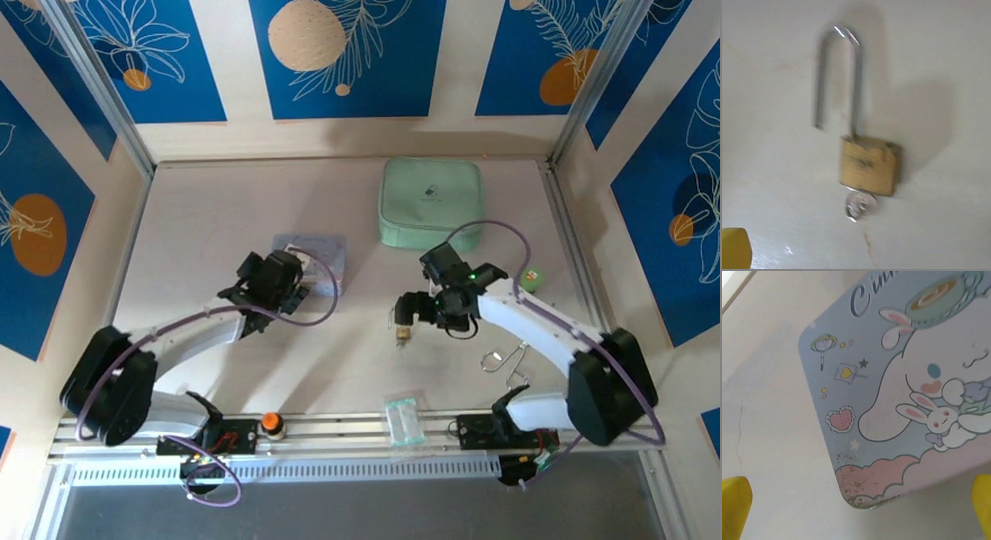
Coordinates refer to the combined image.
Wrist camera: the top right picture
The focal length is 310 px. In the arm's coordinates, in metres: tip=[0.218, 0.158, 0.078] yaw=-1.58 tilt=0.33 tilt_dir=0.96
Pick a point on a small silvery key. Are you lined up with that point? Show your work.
Small silvery key: pixel (858, 204)
Going straight down, the gripper lands at: (938, 165)
Offset right in the picture ≈ -0.044 m
Offset up in the picture ≈ -0.029 m
Picture right, in the arm's axes = (cos(yaw), sin(yaw)) = (cos(-1.58), sin(-1.58)) = (-0.009, -1.000)
Picture up, in the arm's axes = (-sin(yaw), cos(yaw)) = (1.000, -0.009)
Move = offset right × picture right + offset up × picture up = -0.044 × (-0.009, -1.000) + (-0.029) × (1.000, -0.009) = (-0.029, 0.044) m
Goal = tip + move = (0.218, 0.158) + (-0.029, 0.044) = (0.189, 0.202) m
Length of the move = √((-0.029)² + 0.044²) = 0.053 m
Lined up (within 0.02 m)? 0.053 ≥ 0.02, so no
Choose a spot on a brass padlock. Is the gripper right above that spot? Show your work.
Brass padlock: pixel (871, 166)
Going straight down, the gripper lands at: (938, 165)
Offset right in the picture ≈ -0.030 m
Offset up in the picture ≈ 0.001 m
Picture right, in the arm's axes = (cos(yaw), sin(yaw)) = (cos(-1.58), sin(-1.58)) = (-0.009, -1.000)
Picture up, in the arm's axes = (-sin(yaw), cos(yaw)) = (1.000, -0.009)
Move = offset right × picture right + offset up × picture up = -0.030 × (-0.009, -1.000) + 0.001 × (1.000, -0.009) = (0.001, 0.030) m
Goal = tip + move = (0.218, 0.158) + (0.001, 0.030) = (0.219, 0.188) m
Length of the move = √(0.001² + 0.030²) = 0.030 m
Lined up (within 0.02 m)? 0.030 ≥ 0.02, so no
